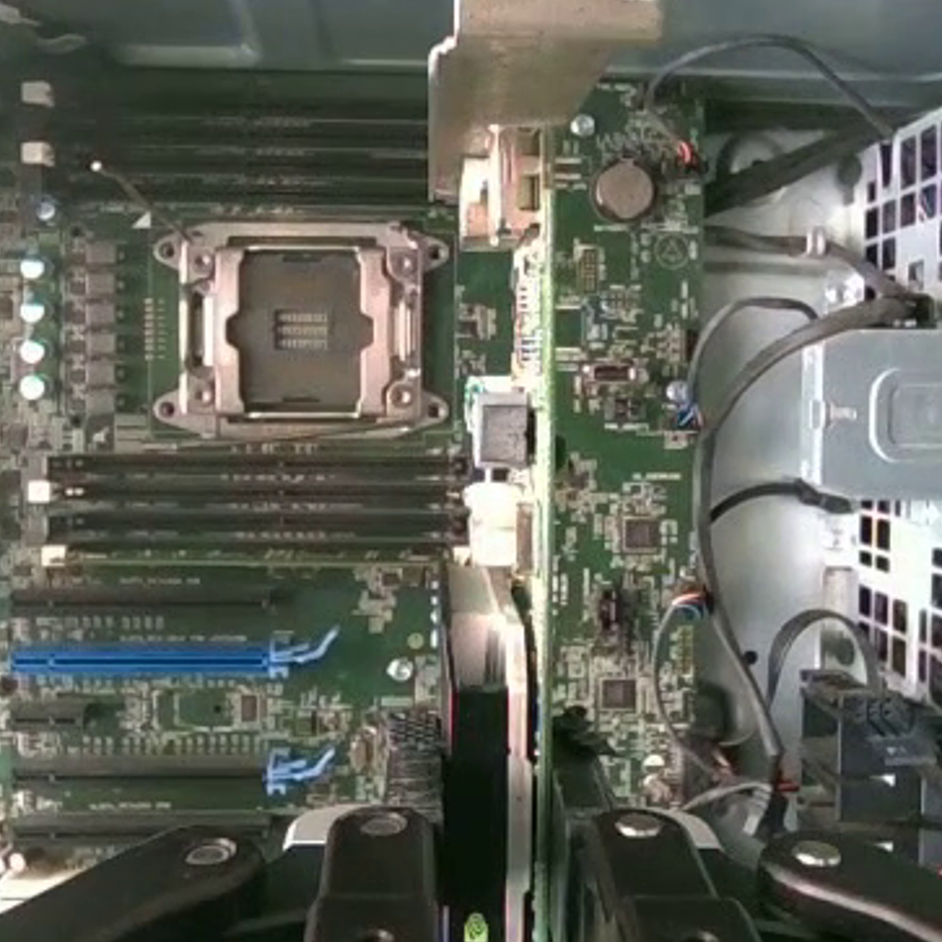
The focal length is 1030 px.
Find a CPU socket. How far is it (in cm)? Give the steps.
Location: (302, 320)
Edges: (180, 332), (421, 332)
Apparent size = 421 − 180 = 241 px
Real size ≈ 8.4 cm
Distance = focal length × real size / apparent size = 1030 × 8.4 / 241 = 35.9 cm
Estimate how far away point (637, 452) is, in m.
0.369
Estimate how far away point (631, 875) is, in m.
0.095
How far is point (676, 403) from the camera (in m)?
0.368
